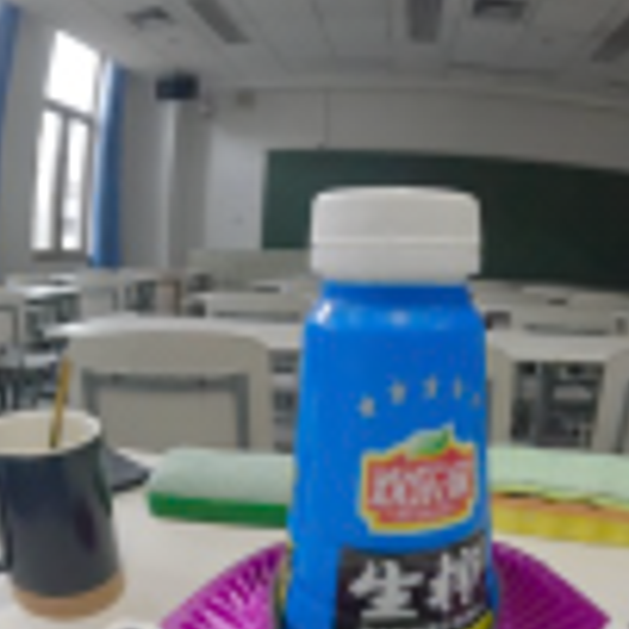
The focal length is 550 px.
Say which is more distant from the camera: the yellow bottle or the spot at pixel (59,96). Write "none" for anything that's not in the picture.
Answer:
none
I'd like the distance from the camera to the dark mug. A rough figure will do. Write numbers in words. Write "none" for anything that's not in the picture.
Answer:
Twenty-four centimetres
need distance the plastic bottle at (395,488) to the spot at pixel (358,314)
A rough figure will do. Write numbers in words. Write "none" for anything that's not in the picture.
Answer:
Three centimetres
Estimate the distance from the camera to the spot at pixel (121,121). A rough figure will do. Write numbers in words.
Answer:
Five hundred fifty-three centimetres
